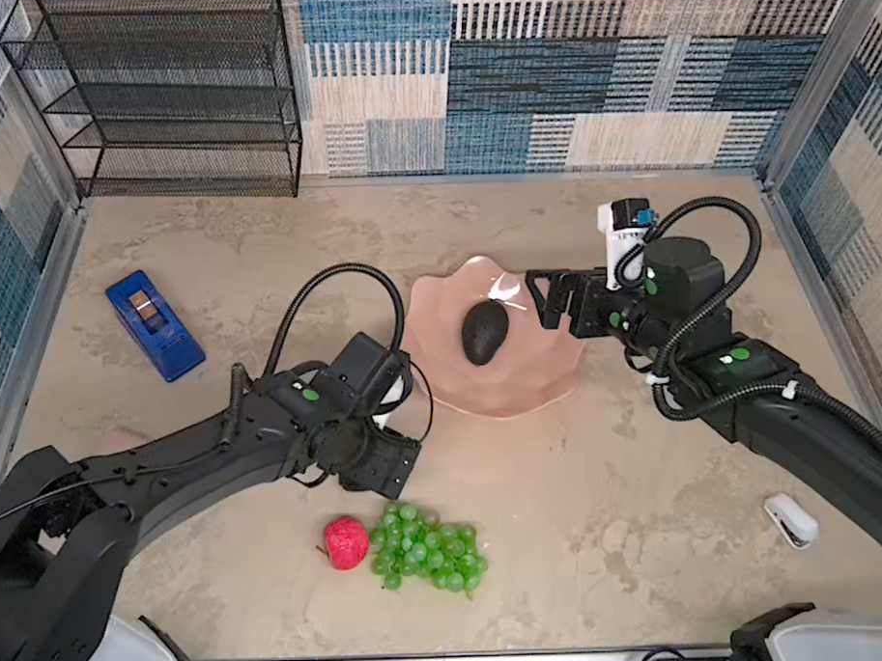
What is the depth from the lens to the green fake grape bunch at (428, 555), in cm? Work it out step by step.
True size ≈ 13.1 cm
Opposite edges: (371, 541), (485, 569)
Size in pixels = sqrt((485 - 371)^2 + (569 - 541)^2) = 117 px
Focal length ≈ 730 px
Depth = focal length * true size / size in pixels = 730 * 13.1 / 117 = 81.7 cm
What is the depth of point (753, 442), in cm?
58.6
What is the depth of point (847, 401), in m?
0.976
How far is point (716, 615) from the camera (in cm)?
81.1
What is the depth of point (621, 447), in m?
0.941
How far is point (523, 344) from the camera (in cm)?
101.0
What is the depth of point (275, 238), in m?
1.170
